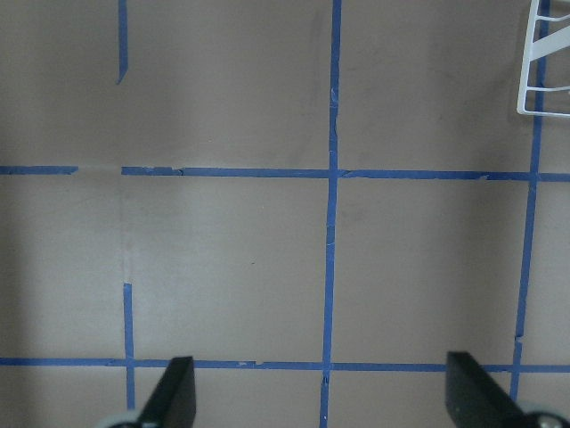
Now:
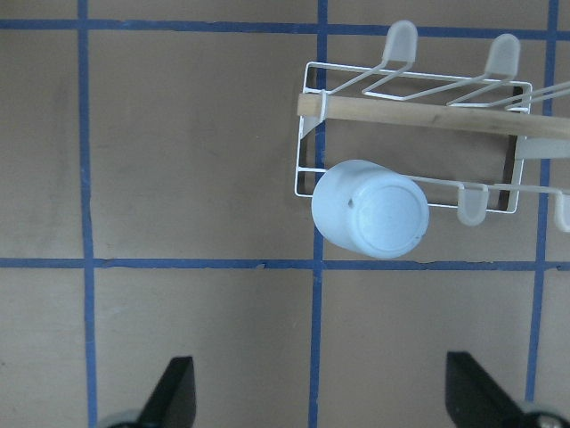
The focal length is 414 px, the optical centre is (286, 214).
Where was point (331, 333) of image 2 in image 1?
[542, 238]
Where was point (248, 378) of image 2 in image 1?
[466, 278]
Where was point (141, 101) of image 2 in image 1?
[387, 29]
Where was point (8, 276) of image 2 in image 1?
[262, 185]
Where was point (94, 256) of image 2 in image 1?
[338, 167]
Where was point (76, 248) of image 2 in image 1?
[323, 160]
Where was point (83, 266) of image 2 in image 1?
[328, 176]
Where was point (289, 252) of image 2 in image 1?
[509, 165]
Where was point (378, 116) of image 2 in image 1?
out of view
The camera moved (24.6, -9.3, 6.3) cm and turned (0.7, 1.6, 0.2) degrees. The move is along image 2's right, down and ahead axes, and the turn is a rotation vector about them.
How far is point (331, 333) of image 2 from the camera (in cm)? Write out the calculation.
Same point in image 1: (542, 238)
Lens distortion: small
With the camera's turn undone = (542, 238) rotated by (-0.7, -1.6, -0.2) degrees = (527, 242)
Disparity in x = 527 - 331 = 196 px
Pixels from centre = 527 - 286 = 241 px
Depth = (focal length * move right - pixels from centre * move ahead) / disparity = (414 * 24.6 - 241 * 6.3) / 196 = (10184.4 - 1518.3) / 196 = 8666.1 / 196 = 44.2 cm
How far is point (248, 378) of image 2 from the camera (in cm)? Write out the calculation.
Same point in image 1: (466, 278)
Lens distortion: small
With the camera's turn undone = (466, 278) rotated by (-0.7, -1.6, -0.2) degrees = (453, 282)
Disparity in x = 453 - 248 = 205 px
Pixels from centre = 453 - 286 = 167 px
Depth = (focal length * move right - pixels from centre * move ahead) / disparity = (414 * 24.6 - 167 * 6.3) / 205 = (10184.4 - 1052.1) / 205 = 9132.3 / 205 = 44.5 cm
